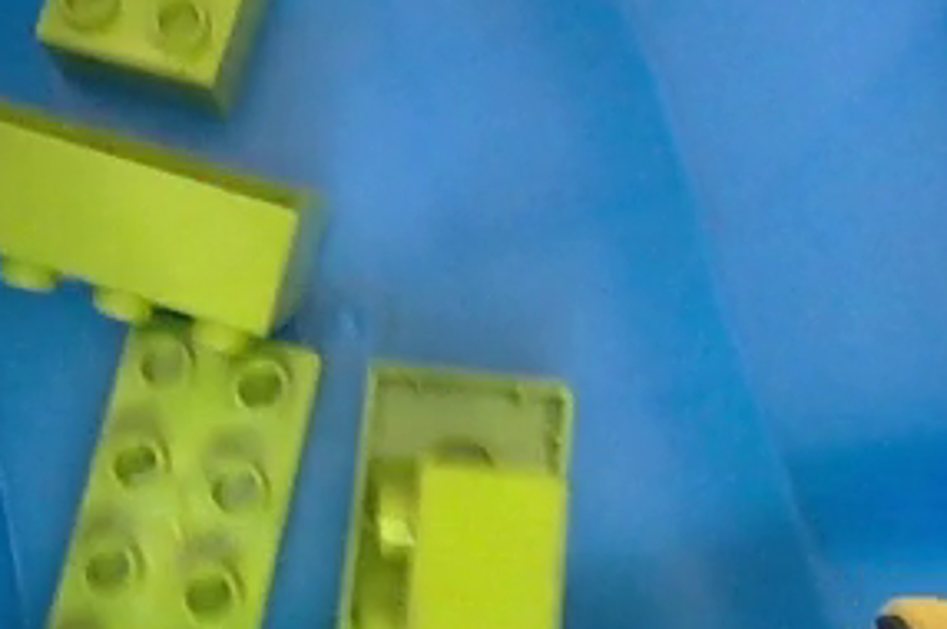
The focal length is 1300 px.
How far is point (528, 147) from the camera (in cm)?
22.4
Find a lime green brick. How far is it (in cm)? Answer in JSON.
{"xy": [163, 594], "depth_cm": 19.6}
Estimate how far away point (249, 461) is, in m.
0.199
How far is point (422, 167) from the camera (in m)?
0.224
